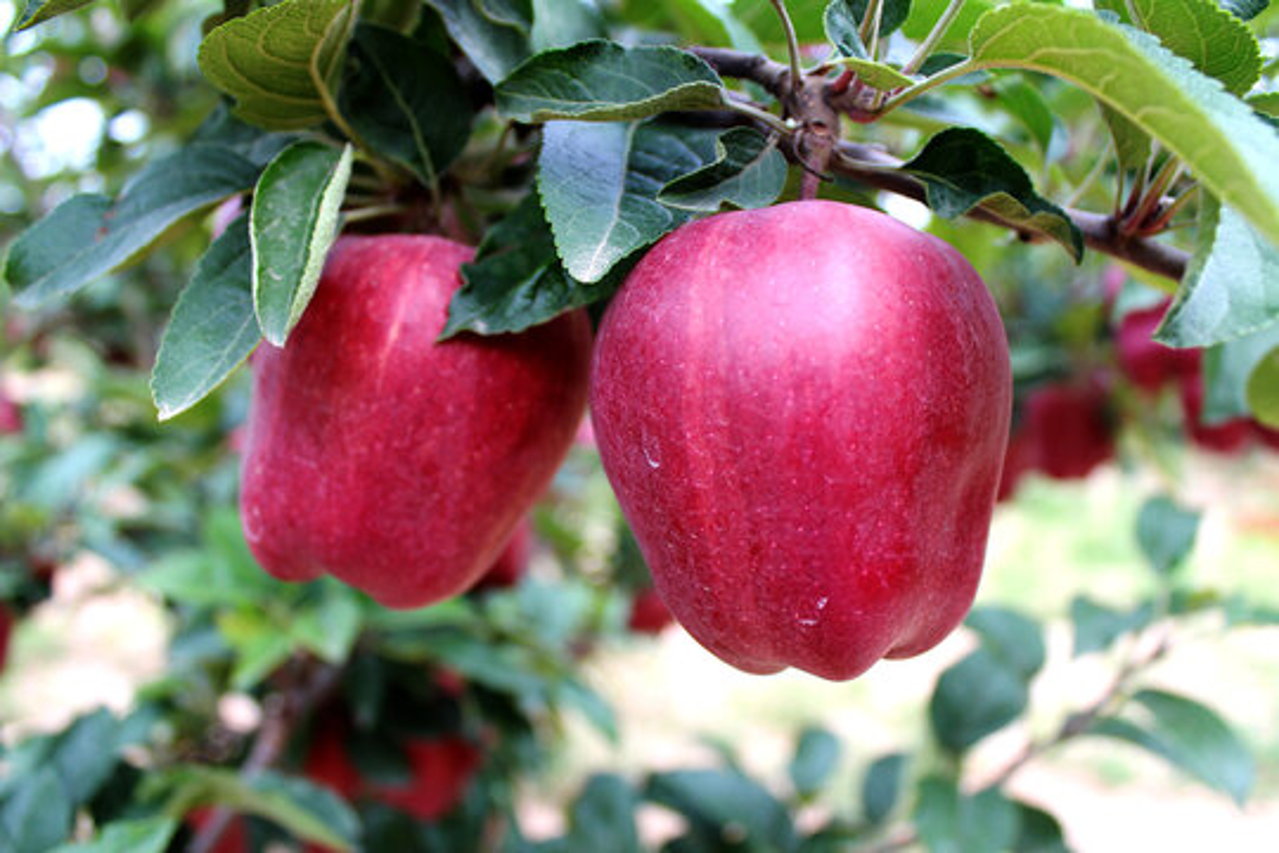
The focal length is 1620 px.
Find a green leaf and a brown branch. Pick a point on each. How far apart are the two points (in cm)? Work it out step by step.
Green leaf: pixel (607, 84), depth: about 29.3 cm
Brown branch: pixel (915, 190), depth: about 31.5 cm
Offset across the image: about 6.2 cm
Depth offset = 31.5 - 29.3 = 2.2 cm
Straight-line distance = sqrt(offset across the image^2 + depth offset^2) = sqrt(6.2^2 + 2.2^2) = 6.6 cm
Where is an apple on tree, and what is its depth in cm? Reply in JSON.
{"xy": [804, 434], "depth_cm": 27.0}
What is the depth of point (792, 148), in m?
0.305
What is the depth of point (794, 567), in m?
0.277
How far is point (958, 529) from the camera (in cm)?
29.1
